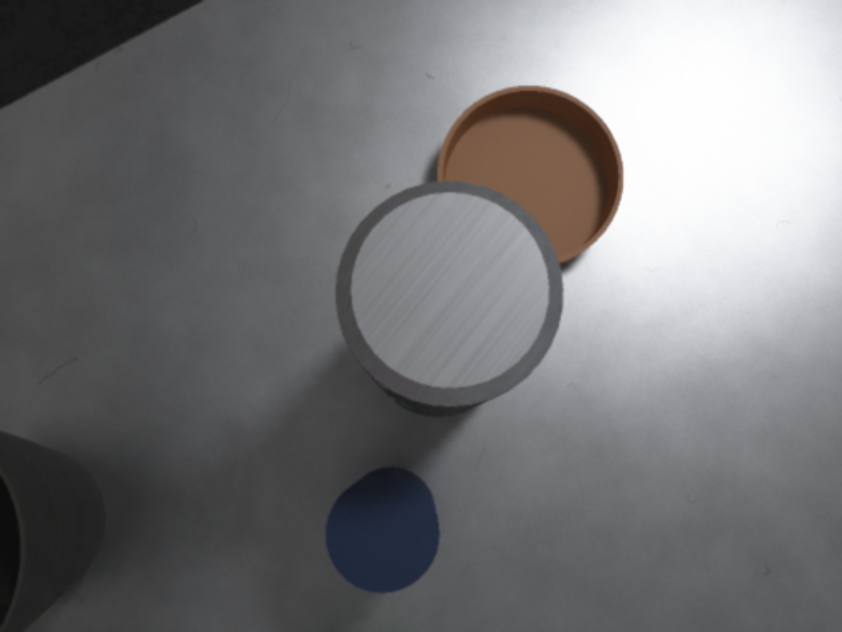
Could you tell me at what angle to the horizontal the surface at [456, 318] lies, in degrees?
0 degrees
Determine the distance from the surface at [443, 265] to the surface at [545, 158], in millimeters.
155 mm
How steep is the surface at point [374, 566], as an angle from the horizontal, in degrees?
0 degrees
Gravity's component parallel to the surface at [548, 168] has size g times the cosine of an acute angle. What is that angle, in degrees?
90 degrees
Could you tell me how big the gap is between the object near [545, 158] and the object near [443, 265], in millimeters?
10 mm
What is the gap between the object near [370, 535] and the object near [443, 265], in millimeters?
21 mm
